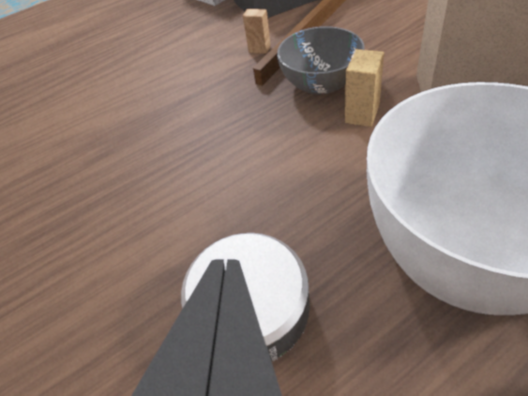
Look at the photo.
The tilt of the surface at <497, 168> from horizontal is 67°.
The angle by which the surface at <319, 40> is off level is 74°.
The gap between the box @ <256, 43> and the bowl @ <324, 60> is 0.049 m.
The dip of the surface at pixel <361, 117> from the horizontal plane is 90°.
